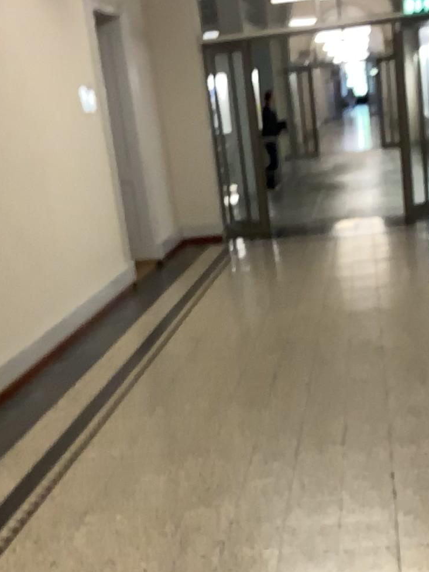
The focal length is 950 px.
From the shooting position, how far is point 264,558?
3070 mm

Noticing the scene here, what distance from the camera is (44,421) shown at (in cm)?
481

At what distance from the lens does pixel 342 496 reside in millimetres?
3467

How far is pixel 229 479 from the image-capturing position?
148 inches

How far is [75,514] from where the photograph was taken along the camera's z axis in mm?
3623
